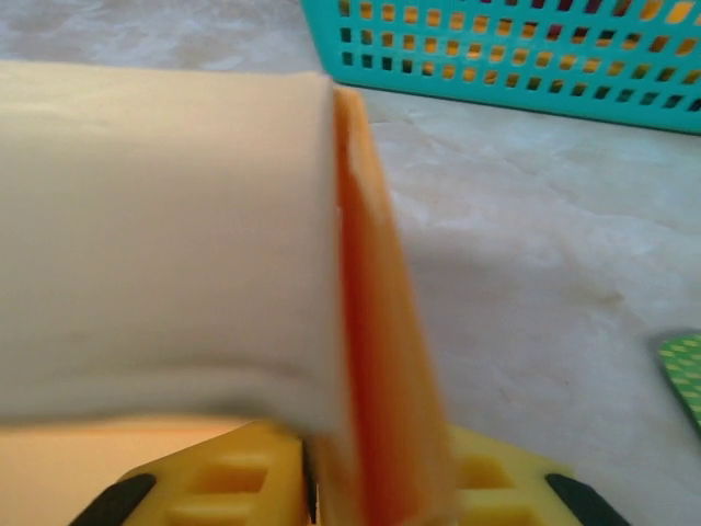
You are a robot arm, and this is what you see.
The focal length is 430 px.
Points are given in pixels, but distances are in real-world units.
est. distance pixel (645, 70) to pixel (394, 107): 0.117 metres.
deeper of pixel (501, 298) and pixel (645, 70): Pixel (645, 70).
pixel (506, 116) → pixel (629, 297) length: 0.118 metres.
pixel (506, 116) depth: 0.227 metres.
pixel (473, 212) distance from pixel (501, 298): 0.045 metres.
